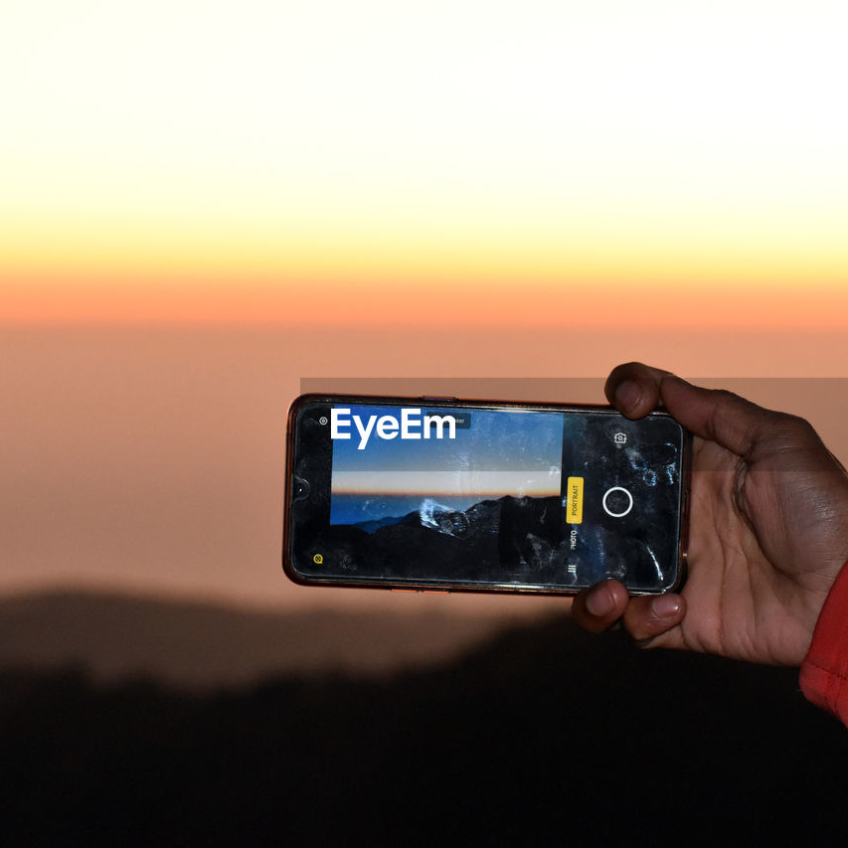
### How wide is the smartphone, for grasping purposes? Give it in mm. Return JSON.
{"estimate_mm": 75}

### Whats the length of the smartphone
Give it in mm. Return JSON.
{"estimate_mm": 160}

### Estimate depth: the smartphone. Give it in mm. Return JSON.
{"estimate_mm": 453}

